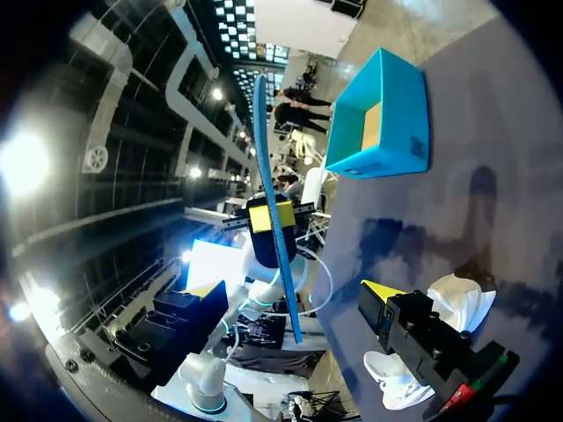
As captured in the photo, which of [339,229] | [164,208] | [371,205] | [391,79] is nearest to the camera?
[391,79]

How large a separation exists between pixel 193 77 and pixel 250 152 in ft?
12.74

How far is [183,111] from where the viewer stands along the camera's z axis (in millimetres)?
4470

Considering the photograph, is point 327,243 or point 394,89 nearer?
point 394,89

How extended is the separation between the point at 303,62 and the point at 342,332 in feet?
24.05

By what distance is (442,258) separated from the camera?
24.9 centimetres

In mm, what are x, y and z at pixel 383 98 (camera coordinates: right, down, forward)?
(178, -233, 281)

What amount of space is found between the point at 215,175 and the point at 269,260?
24.457 ft

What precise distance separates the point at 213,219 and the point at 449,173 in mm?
6724

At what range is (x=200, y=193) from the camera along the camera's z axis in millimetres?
6642

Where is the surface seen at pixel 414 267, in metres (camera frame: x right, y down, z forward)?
(0.254, 0.108, 0.319)

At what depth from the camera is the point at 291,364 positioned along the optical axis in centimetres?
221.8

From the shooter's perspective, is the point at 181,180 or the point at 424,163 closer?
the point at 424,163

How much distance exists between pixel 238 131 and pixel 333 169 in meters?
7.64

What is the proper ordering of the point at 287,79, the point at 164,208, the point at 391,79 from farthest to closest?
the point at 287,79 → the point at 164,208 → the point at 391,79

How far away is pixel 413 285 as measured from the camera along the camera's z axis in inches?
12.16

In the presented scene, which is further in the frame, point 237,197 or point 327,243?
point 237,197

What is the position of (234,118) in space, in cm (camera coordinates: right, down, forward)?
(-256.8, -423.5, 690.1)

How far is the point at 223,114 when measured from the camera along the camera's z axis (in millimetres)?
6485

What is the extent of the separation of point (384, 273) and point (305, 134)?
8.539 ft

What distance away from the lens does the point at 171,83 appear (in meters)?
3.42

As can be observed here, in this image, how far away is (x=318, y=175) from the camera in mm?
1660

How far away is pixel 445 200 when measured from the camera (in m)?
0.26
